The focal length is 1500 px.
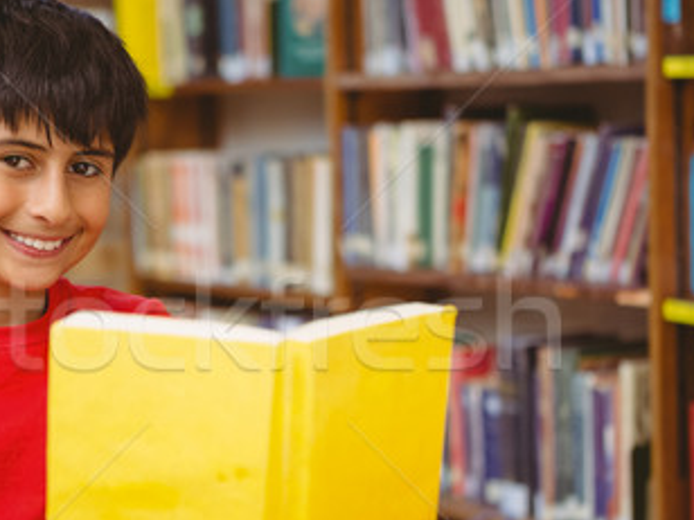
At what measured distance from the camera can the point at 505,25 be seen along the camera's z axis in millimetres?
2681

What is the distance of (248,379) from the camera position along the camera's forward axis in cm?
89

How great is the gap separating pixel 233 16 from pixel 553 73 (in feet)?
3.43

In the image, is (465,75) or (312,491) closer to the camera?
(312,491)

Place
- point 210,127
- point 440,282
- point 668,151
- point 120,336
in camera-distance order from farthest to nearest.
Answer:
point 210,127 → point 440,282 → point 668,151 → point 120,336

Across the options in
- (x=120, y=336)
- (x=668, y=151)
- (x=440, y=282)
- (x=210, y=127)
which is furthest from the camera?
(x=210, y=127)

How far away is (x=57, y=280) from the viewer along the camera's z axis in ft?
4.92

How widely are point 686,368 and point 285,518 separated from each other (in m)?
1.60

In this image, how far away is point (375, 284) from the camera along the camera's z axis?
10.0 ft

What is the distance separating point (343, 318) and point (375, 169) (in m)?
2.01

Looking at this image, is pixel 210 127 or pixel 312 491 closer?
pixel 312 491

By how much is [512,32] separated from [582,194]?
0.33 m

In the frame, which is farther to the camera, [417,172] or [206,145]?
[206,145]

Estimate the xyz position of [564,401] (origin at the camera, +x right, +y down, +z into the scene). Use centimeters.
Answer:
(38, 25, 262)

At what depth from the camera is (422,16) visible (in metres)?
2.83

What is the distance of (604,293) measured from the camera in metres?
2.48

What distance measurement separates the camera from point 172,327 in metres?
0.89

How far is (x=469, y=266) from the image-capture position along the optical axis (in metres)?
2.79

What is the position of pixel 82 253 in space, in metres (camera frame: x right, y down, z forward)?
(-0.26, -0.01, 1.44)

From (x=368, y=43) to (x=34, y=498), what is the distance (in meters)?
1.78

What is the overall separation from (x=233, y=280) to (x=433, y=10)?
0.88 meters

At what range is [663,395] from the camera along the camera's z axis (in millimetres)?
2377

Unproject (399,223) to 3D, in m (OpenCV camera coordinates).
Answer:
(0.10, -0.07, 2.93)
